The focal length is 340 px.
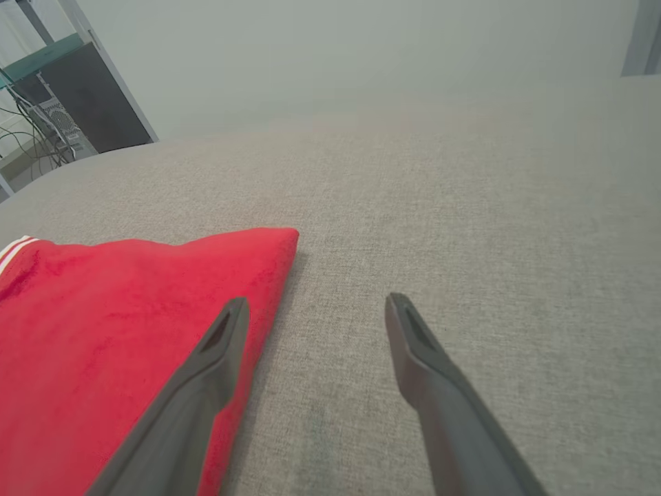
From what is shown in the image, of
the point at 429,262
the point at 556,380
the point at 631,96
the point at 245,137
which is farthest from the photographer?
the point at 245,137

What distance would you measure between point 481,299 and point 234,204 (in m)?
0.20

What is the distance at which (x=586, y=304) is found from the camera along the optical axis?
14.2 cm

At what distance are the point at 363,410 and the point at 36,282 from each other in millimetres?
219

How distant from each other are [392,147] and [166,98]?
2.393 ft

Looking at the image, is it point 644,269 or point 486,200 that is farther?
point 486,200

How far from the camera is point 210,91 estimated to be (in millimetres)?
759

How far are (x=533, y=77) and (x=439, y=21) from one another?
0.576ft

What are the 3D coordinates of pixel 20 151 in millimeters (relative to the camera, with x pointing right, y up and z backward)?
(-1317, 412, -1372)

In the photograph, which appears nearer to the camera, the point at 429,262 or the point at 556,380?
the point at 556,380

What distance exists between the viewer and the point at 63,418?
13.5cm

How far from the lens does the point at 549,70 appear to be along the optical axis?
1.844 feet

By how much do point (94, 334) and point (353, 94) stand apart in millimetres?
635

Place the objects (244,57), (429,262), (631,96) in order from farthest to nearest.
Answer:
(244,57), (631,96), (429,262)

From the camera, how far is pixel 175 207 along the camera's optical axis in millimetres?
302

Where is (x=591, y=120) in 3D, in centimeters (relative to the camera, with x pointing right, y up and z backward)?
(17.8, 8.7, -24.2)

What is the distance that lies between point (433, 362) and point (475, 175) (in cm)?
17.9

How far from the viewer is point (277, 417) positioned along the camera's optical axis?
14.6cm

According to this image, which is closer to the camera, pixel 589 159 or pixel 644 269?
pixel 644 269

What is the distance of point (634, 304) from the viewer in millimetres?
137

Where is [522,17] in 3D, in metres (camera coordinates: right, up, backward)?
(0.284, 0.342, -0.532)

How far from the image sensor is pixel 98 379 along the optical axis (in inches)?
5.71

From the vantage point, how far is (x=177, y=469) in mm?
58
